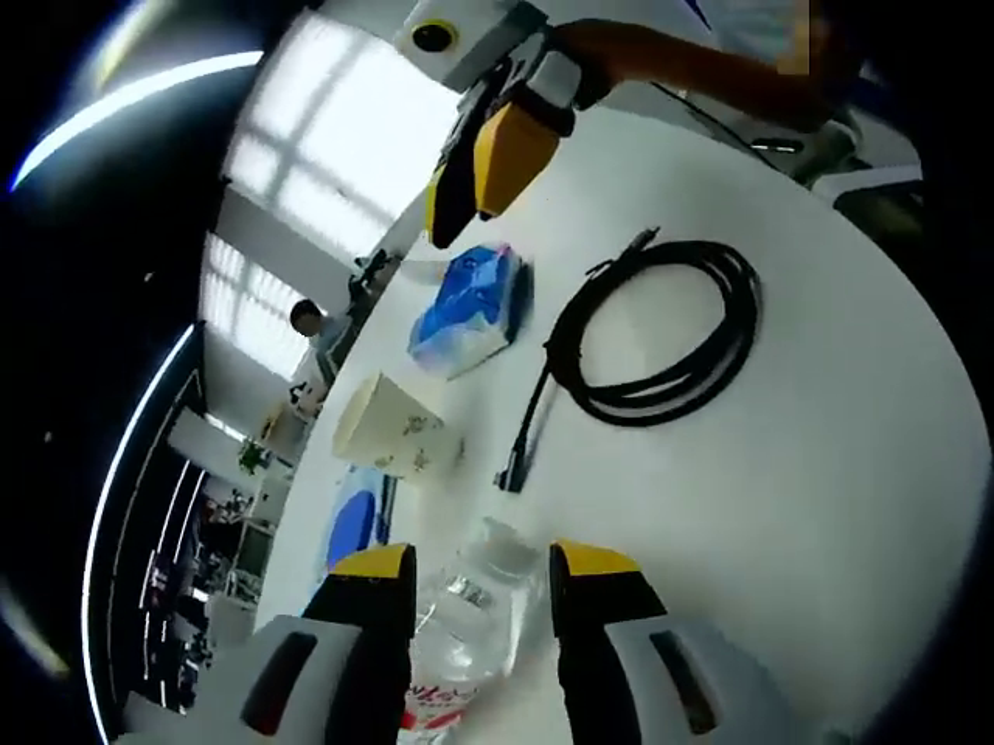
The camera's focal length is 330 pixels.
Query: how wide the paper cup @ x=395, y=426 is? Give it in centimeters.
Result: 5.7
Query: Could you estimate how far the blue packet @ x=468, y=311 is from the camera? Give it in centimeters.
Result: 28.2
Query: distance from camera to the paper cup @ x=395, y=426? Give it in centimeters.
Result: 21.4
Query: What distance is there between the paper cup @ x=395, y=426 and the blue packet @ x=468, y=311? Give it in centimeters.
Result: 12.4
